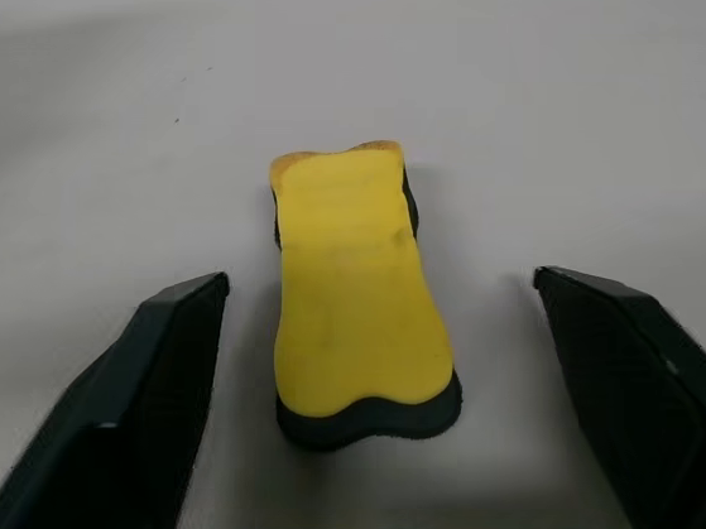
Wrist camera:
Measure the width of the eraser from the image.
2.8 cm.
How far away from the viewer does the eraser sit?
9.5 cm.
